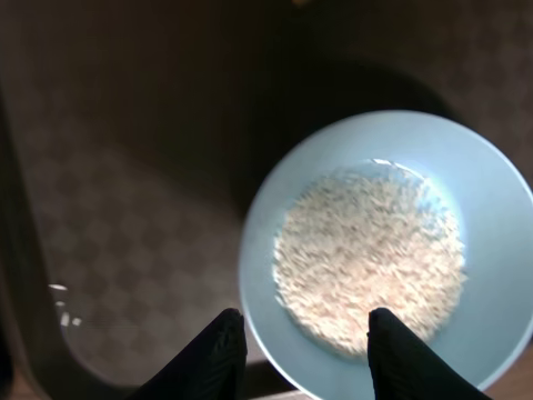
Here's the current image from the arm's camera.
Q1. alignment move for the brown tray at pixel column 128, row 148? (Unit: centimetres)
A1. Left by 8.6 centimeters / up by 1.7 centimeters.

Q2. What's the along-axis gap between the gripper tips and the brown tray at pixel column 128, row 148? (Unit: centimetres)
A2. 10.0 centimeters.

